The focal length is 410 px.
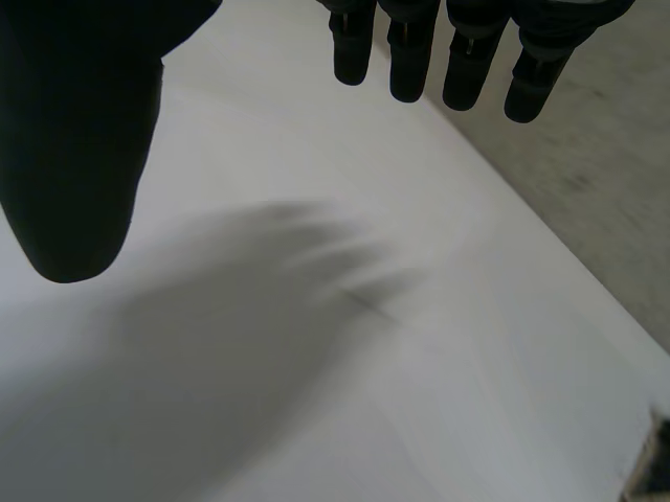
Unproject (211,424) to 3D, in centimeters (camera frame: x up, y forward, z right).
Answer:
(-5.9, 13.6, -4.0)

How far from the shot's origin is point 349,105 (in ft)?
1.39

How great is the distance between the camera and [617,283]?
580 millimetres

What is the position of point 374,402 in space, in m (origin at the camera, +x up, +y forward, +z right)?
(-0.069, 0.184, 0.019)

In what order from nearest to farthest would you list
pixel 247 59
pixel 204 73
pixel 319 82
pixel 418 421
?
pixel 418 421 → pixel 204 73 → pixel 247 59 → pixel 319 82

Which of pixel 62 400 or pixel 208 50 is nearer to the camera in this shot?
pixel 62 400

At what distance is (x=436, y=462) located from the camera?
182 millimetres

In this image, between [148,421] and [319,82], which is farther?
[319,82]

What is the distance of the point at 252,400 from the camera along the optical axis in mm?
150

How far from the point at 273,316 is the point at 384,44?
702mm

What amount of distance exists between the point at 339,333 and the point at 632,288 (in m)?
0.56

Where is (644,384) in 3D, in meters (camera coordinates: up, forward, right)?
(-0.137, 0.407, 0.312)

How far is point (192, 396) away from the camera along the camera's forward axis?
5.44 inches

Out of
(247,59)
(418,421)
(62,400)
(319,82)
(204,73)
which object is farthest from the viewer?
(319,82)

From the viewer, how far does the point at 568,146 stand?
0.59 meters

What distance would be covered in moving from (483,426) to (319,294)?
0.11m

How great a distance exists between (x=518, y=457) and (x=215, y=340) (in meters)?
0.17

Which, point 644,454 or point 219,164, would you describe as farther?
point 644,454

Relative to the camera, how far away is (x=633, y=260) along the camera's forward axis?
56.5 cm

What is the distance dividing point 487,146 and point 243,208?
556 millimetres

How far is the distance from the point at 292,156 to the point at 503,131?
48.5cm

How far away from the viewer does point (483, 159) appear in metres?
0.65

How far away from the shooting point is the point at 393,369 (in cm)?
20.4
